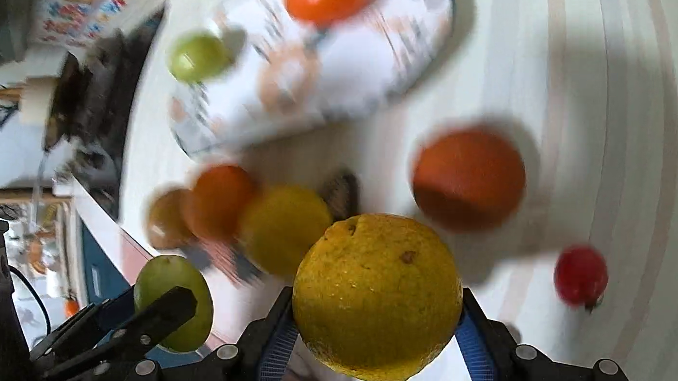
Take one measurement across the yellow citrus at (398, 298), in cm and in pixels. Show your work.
Actual size ≈ 5.8 cm
Endpoints: (292, 298), (463, 298)
Apparent size = 463 - 292 = 171 px
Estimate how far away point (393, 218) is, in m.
0.101
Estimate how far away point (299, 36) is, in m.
0.200
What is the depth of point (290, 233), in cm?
15.8
